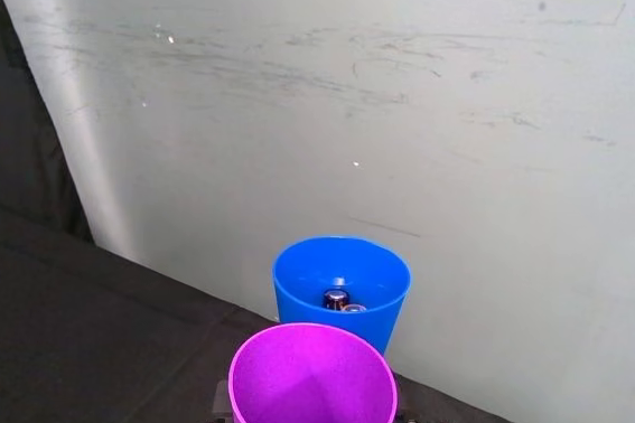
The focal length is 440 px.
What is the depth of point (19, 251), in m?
0.54
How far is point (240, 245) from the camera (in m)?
0.85
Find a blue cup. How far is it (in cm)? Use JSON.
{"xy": [360, 266], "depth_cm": 23.3}
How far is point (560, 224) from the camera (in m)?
0.53
